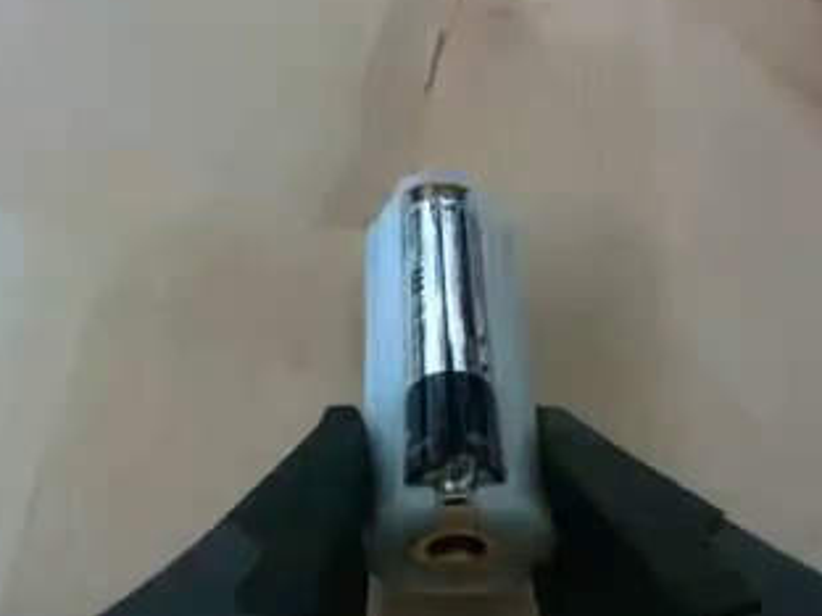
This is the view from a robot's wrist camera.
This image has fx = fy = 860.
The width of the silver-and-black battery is 19 mm.
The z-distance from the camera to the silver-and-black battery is 99 mm.
